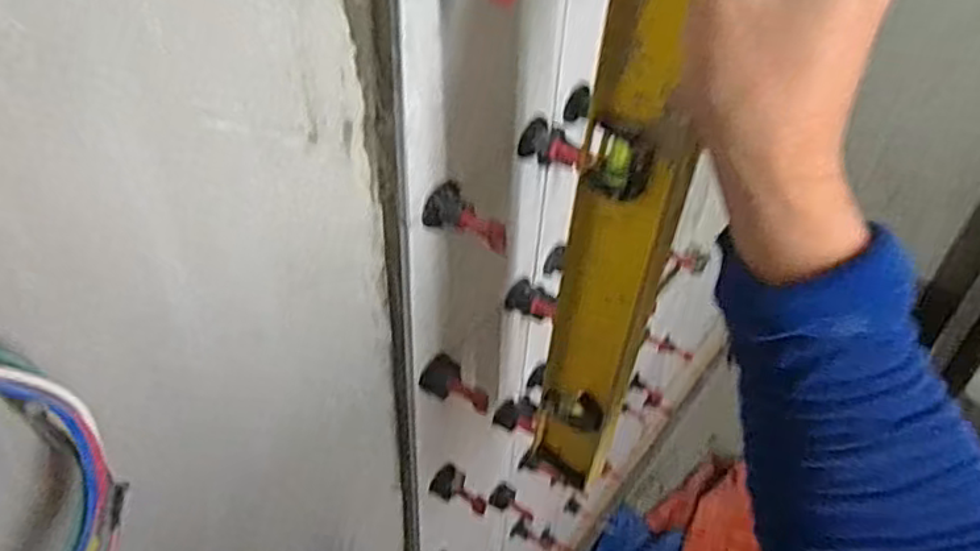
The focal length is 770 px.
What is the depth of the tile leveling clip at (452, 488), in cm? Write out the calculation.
Edge pixels: (433, 477), (487, 507)
Actual span ≈ 5.3 cm
Span in the image = √((487 - 433)² + (507 - 477)²) = 62 px
Distance = focal length · actual span / span in the image = 770 · 5.3 / 62 = 65.8 cm
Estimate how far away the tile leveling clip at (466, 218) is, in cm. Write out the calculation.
Edge pixels: (423, 205), (507, 236)
Actual span ≈ 5.2 cm
Span in the image = √((507 - 423)² + (236 - 205)²) = 90 px
Distance = focal length · actual span / span in the image = 770 · 5.2 / 90 = 44.5 cm
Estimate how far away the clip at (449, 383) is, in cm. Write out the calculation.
Edge pixels: (425, 365), (487, 412)
Actual span ≈ 5.6 cm
Span in the image = √((487 - 425)² + (412 - 365)²) = 78 px
Distance = focal length · actual span / span in the image = 770 · 5.6 / 78 = 55.3 cm
